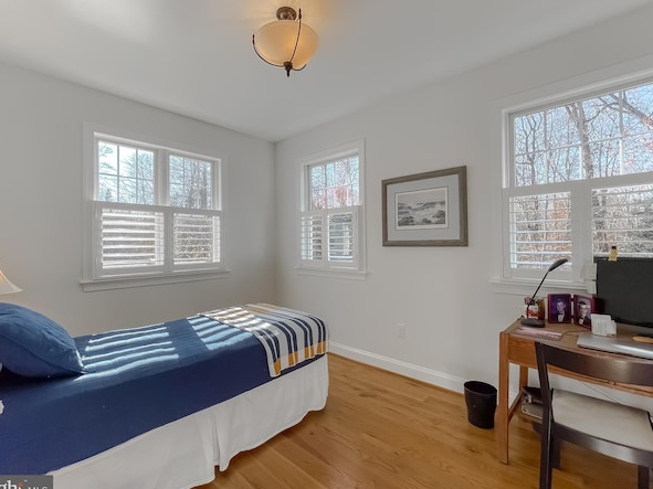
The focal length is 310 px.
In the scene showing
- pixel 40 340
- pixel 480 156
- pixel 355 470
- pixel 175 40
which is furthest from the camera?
pixel 480 156

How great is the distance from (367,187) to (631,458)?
257 cm

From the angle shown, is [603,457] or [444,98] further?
[444,98]

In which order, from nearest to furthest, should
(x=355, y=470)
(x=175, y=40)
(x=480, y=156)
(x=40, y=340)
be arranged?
1. (x=40, y=340)
2. (x=355, y=470)
3. (x=175, y=40)
4. (x=480, y=156)

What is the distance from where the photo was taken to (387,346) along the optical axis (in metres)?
3.12

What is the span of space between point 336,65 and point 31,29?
80.6 inches

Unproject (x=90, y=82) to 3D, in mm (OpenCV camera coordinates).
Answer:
(-2037, -1399, 2610)

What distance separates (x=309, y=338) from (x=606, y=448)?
158cm

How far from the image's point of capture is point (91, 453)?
1285 mm

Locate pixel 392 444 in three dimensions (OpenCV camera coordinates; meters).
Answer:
(0.41, 1.25, 1.99)

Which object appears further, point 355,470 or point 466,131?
point 466,131

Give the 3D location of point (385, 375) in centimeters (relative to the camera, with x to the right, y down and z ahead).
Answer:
(55, 125, 300)

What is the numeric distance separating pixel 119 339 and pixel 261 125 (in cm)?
267

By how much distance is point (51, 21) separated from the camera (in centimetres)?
188

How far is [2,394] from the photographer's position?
1238 millimetres

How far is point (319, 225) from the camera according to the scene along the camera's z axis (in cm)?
374

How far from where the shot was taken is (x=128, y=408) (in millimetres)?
1396

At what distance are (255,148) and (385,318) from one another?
2675mm

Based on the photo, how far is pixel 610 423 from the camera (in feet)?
4.68

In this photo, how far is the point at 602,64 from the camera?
2.02m

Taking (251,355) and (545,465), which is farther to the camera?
(251,355)

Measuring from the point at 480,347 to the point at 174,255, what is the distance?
3.03 metres

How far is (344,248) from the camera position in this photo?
11.5ft
